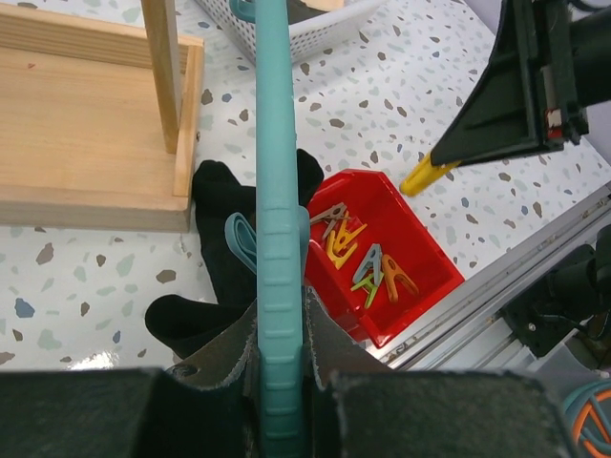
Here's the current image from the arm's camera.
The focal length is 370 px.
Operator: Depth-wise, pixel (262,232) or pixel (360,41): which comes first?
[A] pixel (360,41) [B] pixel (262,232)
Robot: [B] pixel (262,232)
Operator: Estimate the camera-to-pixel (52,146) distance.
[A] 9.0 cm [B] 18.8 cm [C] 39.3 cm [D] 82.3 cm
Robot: [C] 39.3 cm
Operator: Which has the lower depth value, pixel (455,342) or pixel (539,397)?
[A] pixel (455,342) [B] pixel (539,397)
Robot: [B] pixel (539,397)
